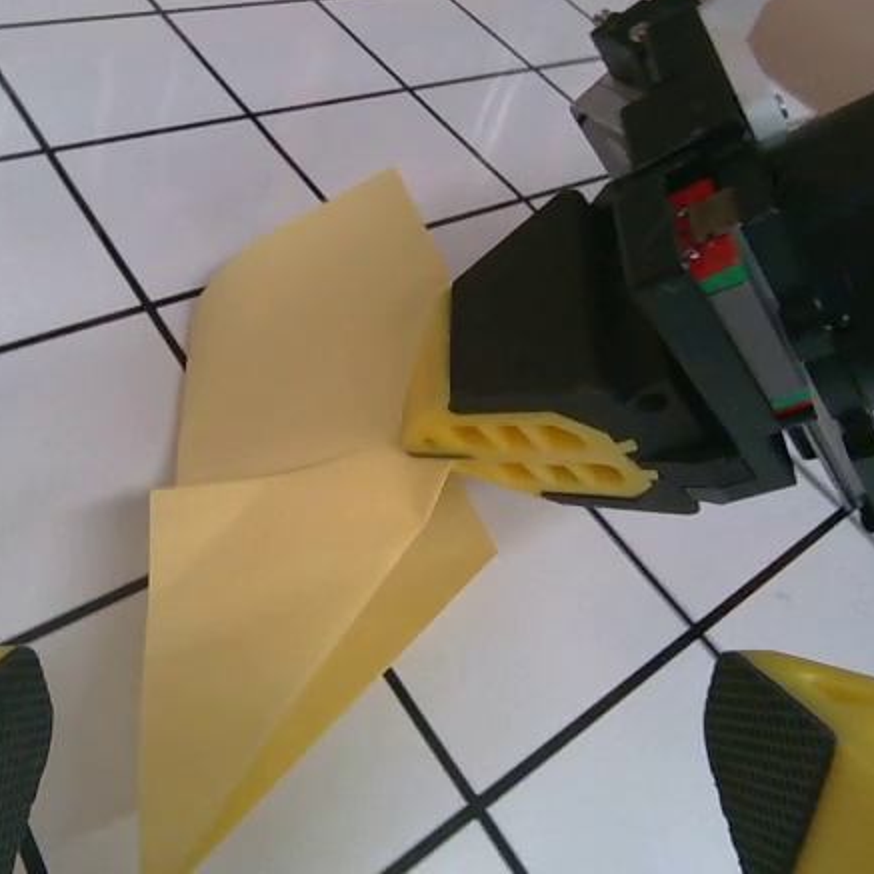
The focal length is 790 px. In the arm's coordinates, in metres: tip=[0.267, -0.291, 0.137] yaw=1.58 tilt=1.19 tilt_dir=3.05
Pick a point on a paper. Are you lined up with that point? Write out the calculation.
Paper: pixel (311, 545)
Going straight down, the gripper lands: below the picture
Gap right in the picture ~ 0.004 m
Gap up in the picture ~ 0.063 m
Picture right, in the arm's axes = (cos(yaw), sin(yaw)) = (cos(1.58), sin(1.58)) = (-0.009, 1.000)
Picture up, in the arm's axes = (-sin(yaw), cos(yaw)) = (-1.000, -0.009)
Move = gap right * picture right + gap up * picture up = 0.004 * (-0.009, 1.000) + 0.063 * (-1.000, -0.009) = (-0.063, 0.003) m
New position = tip + move = (0.267, -0.291) + (-0.063, 0.003) = (0.204, -0.288) m
Length of the move = sqrt((-0.063)**2 + 0.003**2) = 0.063 m
Lined up (within 0.02 m)? 0.063 >= 0.02, so no
